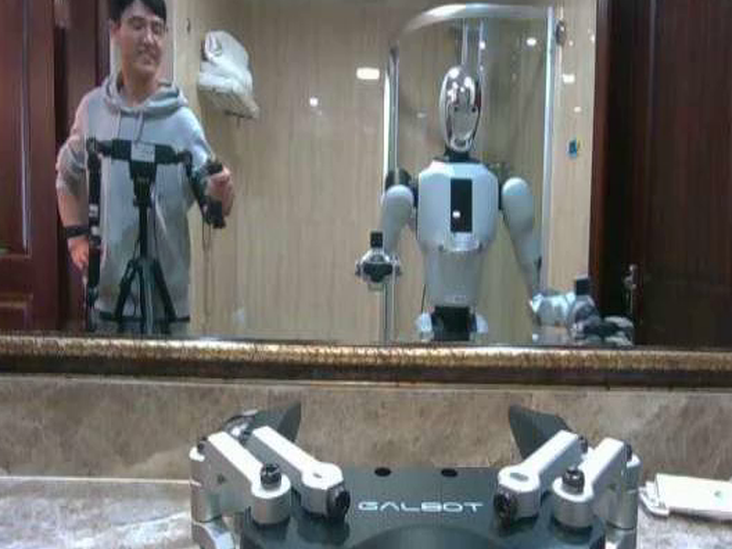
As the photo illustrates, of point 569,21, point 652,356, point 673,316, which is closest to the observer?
point 652,356

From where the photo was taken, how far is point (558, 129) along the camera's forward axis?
141.7cm

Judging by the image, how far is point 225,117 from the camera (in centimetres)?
157.7

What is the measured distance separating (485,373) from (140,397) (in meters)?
0.451

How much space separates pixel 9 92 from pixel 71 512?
3.473ft

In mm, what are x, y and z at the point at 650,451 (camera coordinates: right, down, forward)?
(376, 175, 579)

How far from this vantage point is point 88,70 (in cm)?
126.5

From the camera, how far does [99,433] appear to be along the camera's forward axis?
609 mm

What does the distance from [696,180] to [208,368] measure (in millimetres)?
1055

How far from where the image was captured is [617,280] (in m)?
1.226

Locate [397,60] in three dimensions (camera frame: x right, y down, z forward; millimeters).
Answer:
(116, -595, 1656)

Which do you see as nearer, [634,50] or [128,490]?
[128,490]

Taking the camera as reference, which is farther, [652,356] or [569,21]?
[569,21]

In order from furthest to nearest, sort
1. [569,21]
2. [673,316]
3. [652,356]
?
[569,21] → [673,316] → [652,356]

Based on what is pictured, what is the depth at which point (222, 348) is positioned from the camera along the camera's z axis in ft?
1.913

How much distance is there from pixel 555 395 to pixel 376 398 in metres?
0.232

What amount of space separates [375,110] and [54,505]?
54.89 inches

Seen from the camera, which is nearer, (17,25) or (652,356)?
(652,356)

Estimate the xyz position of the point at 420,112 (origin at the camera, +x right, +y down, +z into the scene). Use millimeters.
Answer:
(211, -465, 1717)

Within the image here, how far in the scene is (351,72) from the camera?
5.606 ft

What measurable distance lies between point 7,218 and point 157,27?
0.576 meters

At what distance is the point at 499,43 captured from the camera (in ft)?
5.121

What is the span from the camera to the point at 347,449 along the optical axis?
0.595 m
